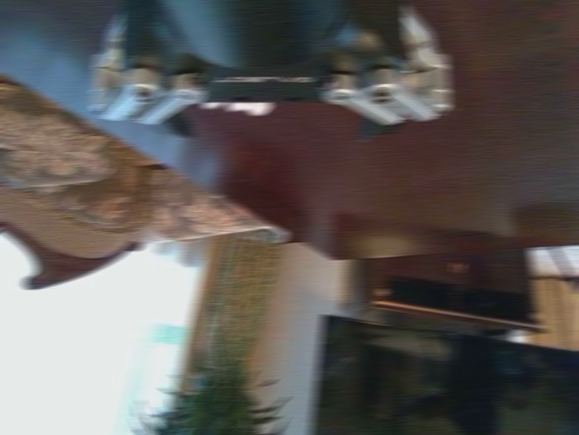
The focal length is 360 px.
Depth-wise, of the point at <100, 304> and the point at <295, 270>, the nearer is the point at <100, 304>.
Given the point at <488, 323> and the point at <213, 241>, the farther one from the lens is the point at <213, 241>.
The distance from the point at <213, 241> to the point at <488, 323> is 1.92 meters.
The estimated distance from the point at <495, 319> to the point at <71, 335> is 2.45 meters.
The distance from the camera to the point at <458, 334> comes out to 2.09 meters.
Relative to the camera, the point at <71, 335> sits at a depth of 1.92 meters.
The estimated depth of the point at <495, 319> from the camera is 2.14 meters.
